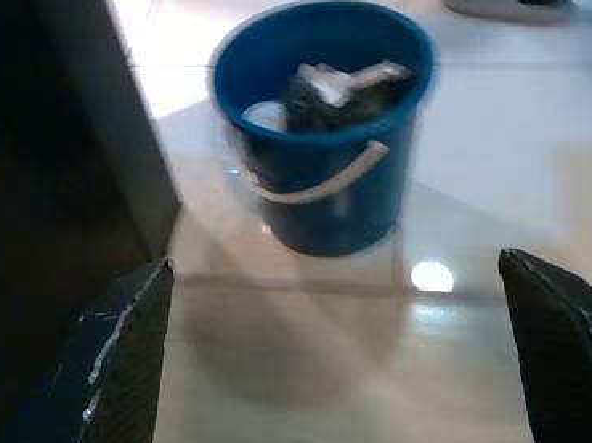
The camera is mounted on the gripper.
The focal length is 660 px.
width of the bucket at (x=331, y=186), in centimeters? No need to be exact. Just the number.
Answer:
25
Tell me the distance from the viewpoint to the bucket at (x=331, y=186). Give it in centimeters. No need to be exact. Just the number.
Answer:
80
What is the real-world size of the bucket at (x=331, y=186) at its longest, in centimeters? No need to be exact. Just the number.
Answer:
36
